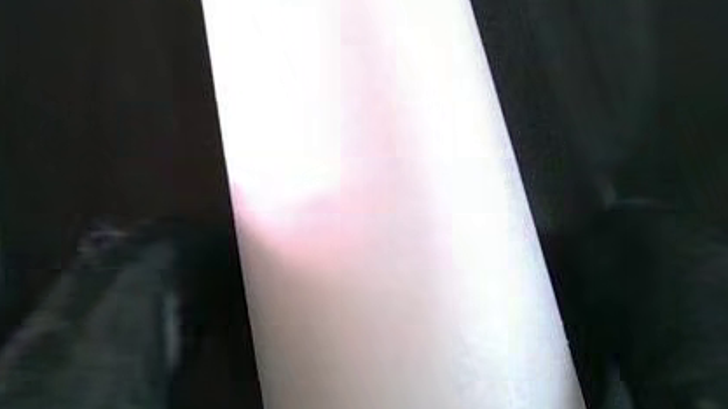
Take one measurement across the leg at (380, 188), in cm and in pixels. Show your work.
Actual size ~ 3.5 cm
Edge pixels: (234, 211), (517, 167)
Apparent size = sqrt((517 - 234)**2 + (211 - 167)**2) = 286 px
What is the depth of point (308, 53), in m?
0.085
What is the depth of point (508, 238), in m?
0.078
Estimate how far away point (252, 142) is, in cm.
9.0
